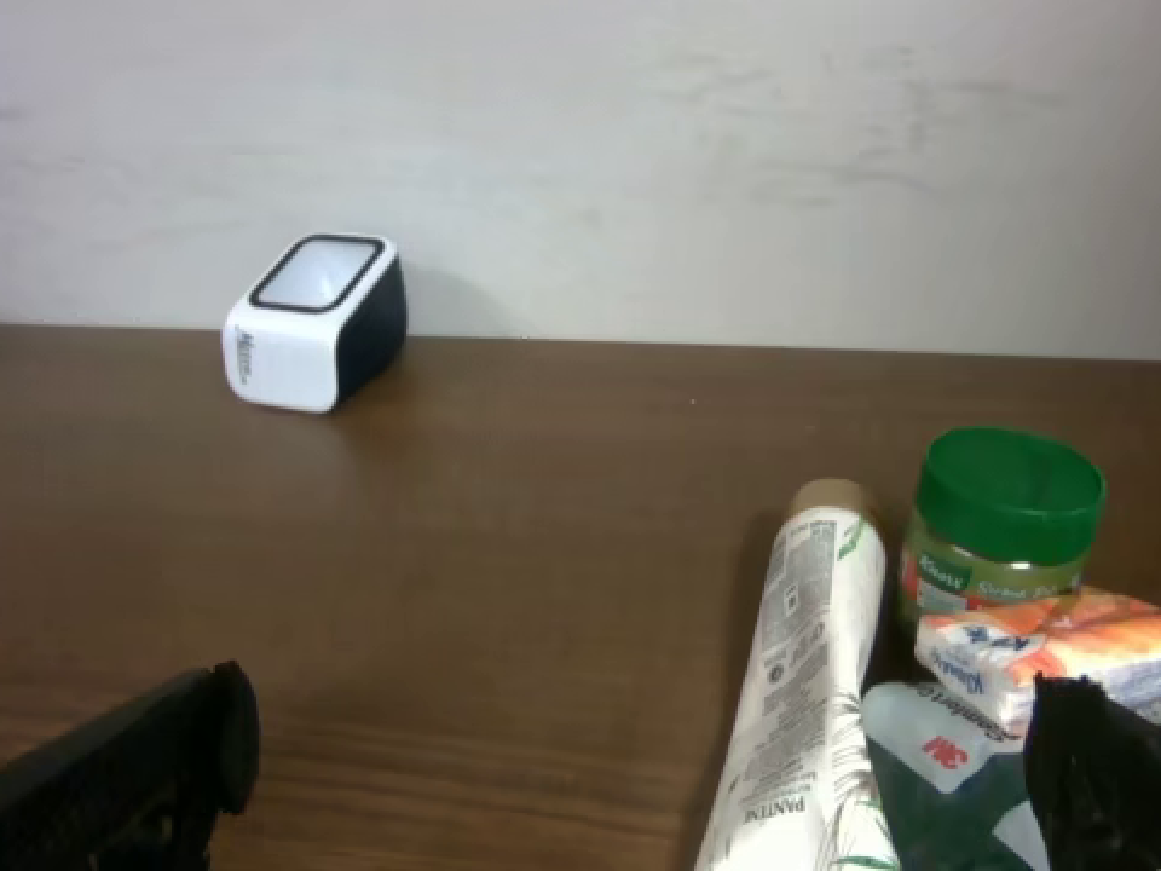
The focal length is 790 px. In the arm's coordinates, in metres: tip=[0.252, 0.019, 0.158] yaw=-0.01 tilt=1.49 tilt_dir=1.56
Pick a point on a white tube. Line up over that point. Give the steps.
White tube: at (796, 821)
Going straight down, the gripper lands: below the image
Offset right in the image ≈ 0.045 m
Offset up in the image ≈ 0.068 m
Image right, in the arm's axes = (cos(yaw), sin(yaw)) = (cos(-0.01), sin(-0.01)) = (1.000, -0.010)
Image up, in the arm's axes = (-sin(yaw), cos(yaw)) = (0.010, 1.000)
Move = offset right × image right + offset up × image up = 0.045 × (1.000, -0.010) + 0.068 × (0.010, 1.000) = (0.046, 0.068) m
Target = tip + move = (0.252, 0.019) + (0.046, 0.068) = (0.298, 0.087) m
Distance to move = √(0.046² + 0.068²) = 0.082 m
Lined up to begin with (within 0.02 m)? 0.082 ≥ 0.02, so no
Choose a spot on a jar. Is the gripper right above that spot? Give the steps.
Jar: at (1009, 487)
Going straight down, the gripper lands: below the image
Offset right in the image ≈ 0.144 m
Offset up in the image ≈ 0.181 m
Image right, in the arm's axes = (cos(yaw), sin(yaw)) = (cos(-0.01), sin(-0.01)) = (1.000, -0.010)
Image up, in the arm's axes = (-sin(yaw), cos(yaw)) = (0.010, 1.000)
Move = offset right × image right + offset up × image up = 0.144 × (1.000, -0.010) + 0.181 × (0.010, 1.000) = (0.146, 0.180) m
Target = tip + move = (0.252, 0.019) + (0.146, 0.180) = (0.398, 0.199) m
Distance to move = √(0.146² + 0.180²) = 0.232 m
Lined up (within 0.02 m)? 0.232 ≥ 0.02, so no
